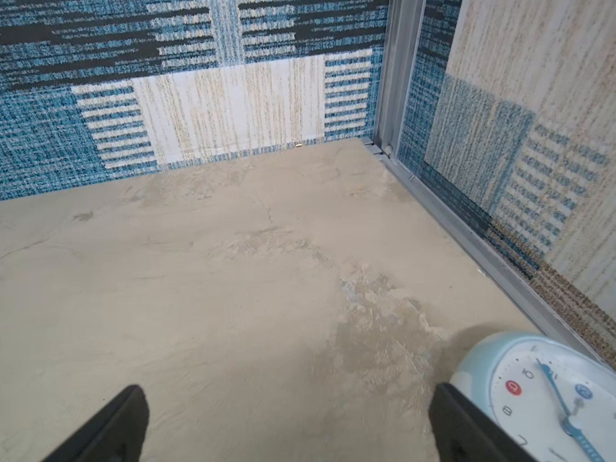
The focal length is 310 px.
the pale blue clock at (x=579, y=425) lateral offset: Right 0.151 meters.
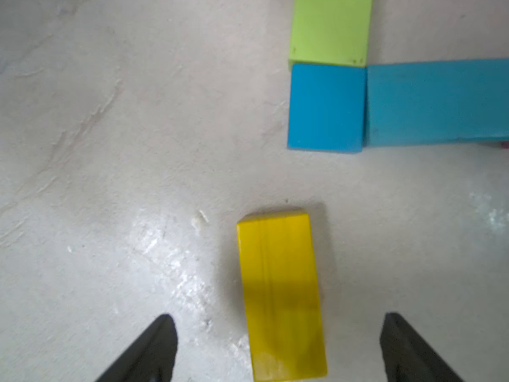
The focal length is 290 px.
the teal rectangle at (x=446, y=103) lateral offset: Right 0.063 meters.
